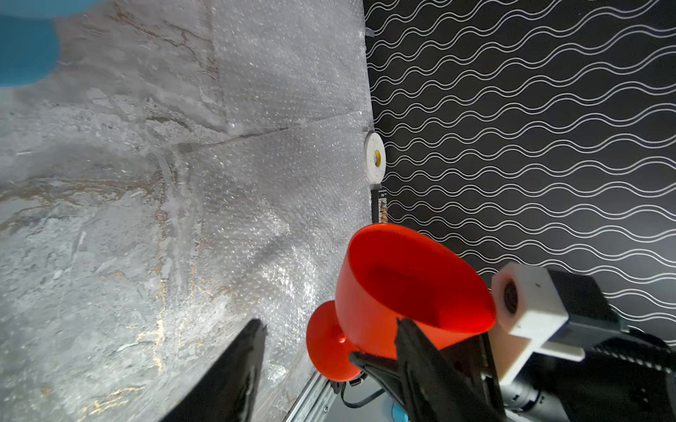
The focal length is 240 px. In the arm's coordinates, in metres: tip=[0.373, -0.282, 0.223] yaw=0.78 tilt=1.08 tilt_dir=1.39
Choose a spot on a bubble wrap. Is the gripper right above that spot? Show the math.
Bubble wrap: pixel (184, 188)
Going straight down, the gripper lands at: (138, 272)
Offset right in the image: about 0.033 m
Offset up in the image: about 0.073 m
Image right, in the arm's axes = (cos(yaw), sin(yaw)) = (cos(0.78), sin(0.78)) = (0.711, 0.703)
Image up, in the arm's axes = (-sin(yaw), cos(yaw)) = (-0.703, 0.711)
Move = offset right * image right + offset up * image up = 0.033 * (0.711, 0.703) + 0.073 * (-0.703, 0.711) = (-0.028, 0.075) m
New position = tip + move = (0.373, -0.282) + (-0.028, 0.075) = (0.345, -0.207) m
Length of the move = sqrt((-0.028)^2 + 0.075^2) = 0.080 m
Lined up (within 0.02 m)? 0.080 >= 0.02, so no
